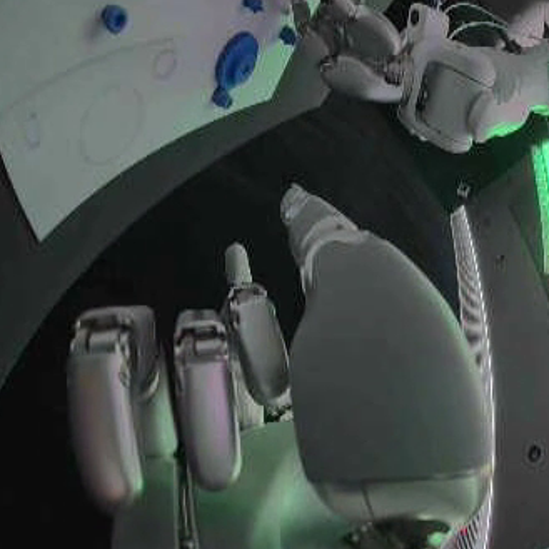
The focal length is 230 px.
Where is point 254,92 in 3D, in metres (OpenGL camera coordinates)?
(-0.038, 0.238, -0.328)

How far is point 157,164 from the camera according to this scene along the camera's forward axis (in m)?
0.268

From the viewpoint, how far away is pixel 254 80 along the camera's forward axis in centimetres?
29.9

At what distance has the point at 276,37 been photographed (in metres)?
0.253

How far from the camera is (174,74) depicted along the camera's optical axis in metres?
0.176

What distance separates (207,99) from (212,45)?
6.4cm

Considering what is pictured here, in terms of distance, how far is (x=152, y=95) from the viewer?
17.3cm

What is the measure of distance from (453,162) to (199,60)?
2734 millimetres

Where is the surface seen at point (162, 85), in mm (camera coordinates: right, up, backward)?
(-109, 143, -175)

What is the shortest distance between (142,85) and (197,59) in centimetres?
6.3

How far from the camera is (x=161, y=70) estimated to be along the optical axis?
16.0 cm

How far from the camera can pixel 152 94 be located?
17.1 cm

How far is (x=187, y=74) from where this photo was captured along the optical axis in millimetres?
189

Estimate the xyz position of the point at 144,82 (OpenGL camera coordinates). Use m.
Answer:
(-0.116, 0.133, -0.154)

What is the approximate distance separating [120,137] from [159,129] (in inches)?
1.94

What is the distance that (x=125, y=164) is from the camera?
202mm

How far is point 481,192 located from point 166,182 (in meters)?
3.004
